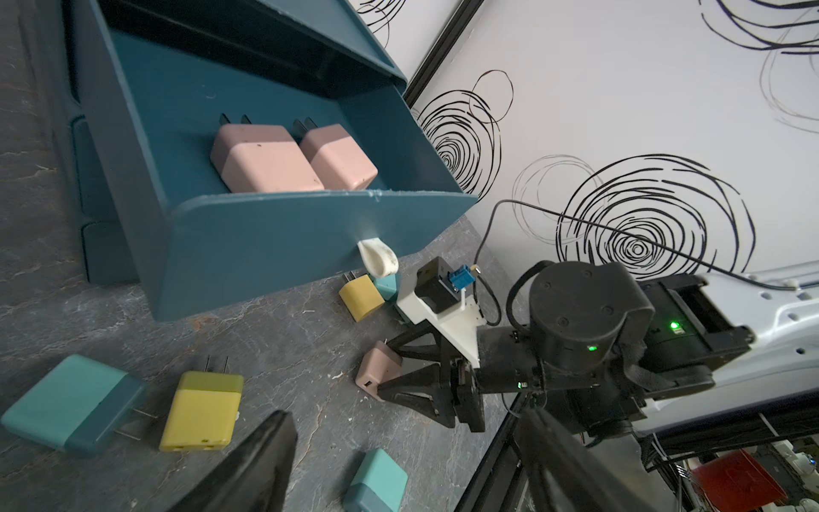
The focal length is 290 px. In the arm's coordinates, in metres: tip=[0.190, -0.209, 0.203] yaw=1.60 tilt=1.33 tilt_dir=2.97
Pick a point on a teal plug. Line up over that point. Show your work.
Teal plug: pixel (67, 406)
Where the gripper would land: (240, 501)
Error right in the image ~ -0.114 m
Error up in the image ~ 0.030 m
Image right, in the arm's axes = (cos(yaw), sin(yaw)) = (cos(1.60), sin(1.60)) = (-0.029, 1.000)
Image up, in the arm's axes = (-sin(yaw), cos(yaw)) = (-1.000, -0.029)
Move = error right * image right + error up * image up = -0.114 * (-0.029, 1.000) + 0.030 * (-1.000, -0.029) = (-0.027, -0.115) m
Target = tip + move = (0.190, -0.209) + (-0.027, -0.115) = (0.163, -0.324) m
Distance to move = sqrt((-0.027)**2 + (-0.115)**2) = 0.118 m
Lined up before moving (within 0.02 m)? 0.118 >= 0.02, so no
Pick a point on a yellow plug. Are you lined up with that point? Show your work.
Yellow plug: pixel (201, 411)
Where the gripper would land: (240, 501)
Error right in the image ~ -0.049 m
Error up in the image ~ 0.040 m
Image right, in the arm's axes = (cos(yaw), sin(yaw)) = (cos(1.60), sin(1.60)) = (-0.029, 1.000)
Image up, in the arm's axes = (-sin(yaw), cos(yaw)) = (-1.000, -0.029)
Move = error right * image right + error up * image up = -0.049 * (-0.029, 1.000) + 0.040 * (-1.000, -0.029) = (-0.039, -0.050) m
Target = tip + move = (0.190, -0.209) + (-0.039, -0.050) = (0.151, -0.259) m
Distance to move = sqrt((-0.039)**2 + (-0.050)**2) = 0.063 m
Lined up (within 0.02 m)? 0.063 >= 0.02, so no
